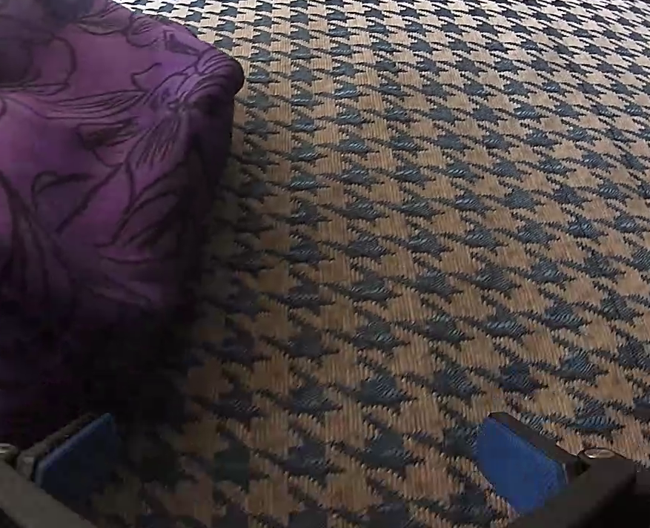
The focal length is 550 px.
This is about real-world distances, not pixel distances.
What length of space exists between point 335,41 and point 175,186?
0.617 ft

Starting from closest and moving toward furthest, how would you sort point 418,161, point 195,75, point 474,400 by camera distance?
point 474,400 < point 195,75 < point 418,161

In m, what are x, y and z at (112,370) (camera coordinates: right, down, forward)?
(-0.063, 0.031, 0.154)

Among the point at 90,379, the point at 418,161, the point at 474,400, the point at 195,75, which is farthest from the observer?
the point at 418,161

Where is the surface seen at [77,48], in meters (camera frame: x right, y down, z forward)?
(-0.126, -0.113, 0.251)

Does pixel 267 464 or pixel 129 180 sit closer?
pixel 267 464

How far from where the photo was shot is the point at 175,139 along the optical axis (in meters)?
0.200

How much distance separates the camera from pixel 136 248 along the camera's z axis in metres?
0.176

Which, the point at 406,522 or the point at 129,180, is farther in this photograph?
the point at 129,180

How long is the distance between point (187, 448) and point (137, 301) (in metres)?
0.052

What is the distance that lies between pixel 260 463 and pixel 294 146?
0.161m

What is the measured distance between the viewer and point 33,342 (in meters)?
0.138

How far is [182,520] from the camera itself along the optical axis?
6.15 inches

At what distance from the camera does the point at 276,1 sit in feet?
1.197

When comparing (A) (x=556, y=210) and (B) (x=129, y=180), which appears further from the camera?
(A) (x=556, y=210)

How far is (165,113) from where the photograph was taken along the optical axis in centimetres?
21.3

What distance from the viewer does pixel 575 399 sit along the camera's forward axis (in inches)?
6.96

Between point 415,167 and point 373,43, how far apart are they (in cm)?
11.3

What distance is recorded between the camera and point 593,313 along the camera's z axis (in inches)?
7.84

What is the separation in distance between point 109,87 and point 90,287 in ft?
0.421

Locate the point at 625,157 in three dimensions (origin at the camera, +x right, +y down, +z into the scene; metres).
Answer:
(0.160, -0.058, 0.260)

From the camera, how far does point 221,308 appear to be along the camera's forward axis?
209mm

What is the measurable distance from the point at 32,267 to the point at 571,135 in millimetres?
261
